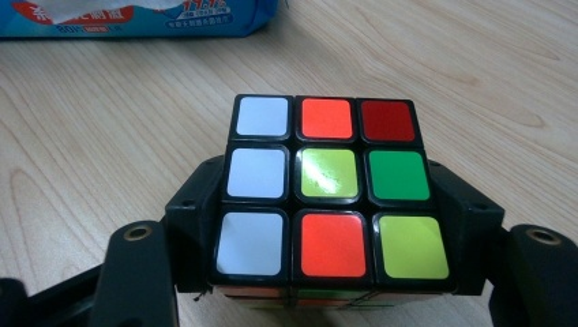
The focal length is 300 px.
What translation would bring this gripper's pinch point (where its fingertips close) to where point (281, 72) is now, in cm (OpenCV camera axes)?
(-1.3, -6.3, 6.5)

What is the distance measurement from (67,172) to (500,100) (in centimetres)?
23.4

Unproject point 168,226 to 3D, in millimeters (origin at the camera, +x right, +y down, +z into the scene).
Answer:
(-28, 14, 68)

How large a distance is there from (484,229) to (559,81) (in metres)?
0.18

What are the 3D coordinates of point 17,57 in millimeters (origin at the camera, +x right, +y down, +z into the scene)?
(-162, -64, 177)

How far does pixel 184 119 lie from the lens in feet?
0.51

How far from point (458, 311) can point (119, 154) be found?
16.4 cm

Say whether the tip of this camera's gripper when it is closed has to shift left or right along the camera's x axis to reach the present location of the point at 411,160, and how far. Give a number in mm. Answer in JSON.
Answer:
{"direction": "right", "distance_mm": 25}

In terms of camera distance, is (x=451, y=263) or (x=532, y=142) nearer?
(x=451, y=263)

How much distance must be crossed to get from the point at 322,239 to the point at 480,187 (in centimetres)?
11.1

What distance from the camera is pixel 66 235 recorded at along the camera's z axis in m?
0.12

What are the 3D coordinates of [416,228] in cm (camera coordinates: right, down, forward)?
(3.1, 1.5, 7.1)

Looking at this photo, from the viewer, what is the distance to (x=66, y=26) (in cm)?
17.2

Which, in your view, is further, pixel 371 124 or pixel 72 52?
pixel 72 52

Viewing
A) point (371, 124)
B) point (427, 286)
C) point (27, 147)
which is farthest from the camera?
point (27, 147)

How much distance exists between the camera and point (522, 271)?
0.06 metres

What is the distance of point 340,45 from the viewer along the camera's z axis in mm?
192

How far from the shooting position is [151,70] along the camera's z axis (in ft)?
0.57

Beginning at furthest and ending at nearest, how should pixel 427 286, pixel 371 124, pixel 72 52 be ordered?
1. pixel 72 52
2. pixel 371 124
3. pixel 427 286

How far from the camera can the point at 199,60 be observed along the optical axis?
0.18m

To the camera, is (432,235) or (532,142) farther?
(532,142)

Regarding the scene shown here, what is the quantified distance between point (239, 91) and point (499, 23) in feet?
0.64

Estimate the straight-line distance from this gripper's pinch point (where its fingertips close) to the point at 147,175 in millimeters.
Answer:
79

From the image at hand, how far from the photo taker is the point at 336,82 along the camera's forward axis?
17.4 cm

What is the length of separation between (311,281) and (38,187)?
0.14 m

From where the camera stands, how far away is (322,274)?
0.07 m

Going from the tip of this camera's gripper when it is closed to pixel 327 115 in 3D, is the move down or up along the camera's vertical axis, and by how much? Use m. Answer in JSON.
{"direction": "up", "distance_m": 0.022}
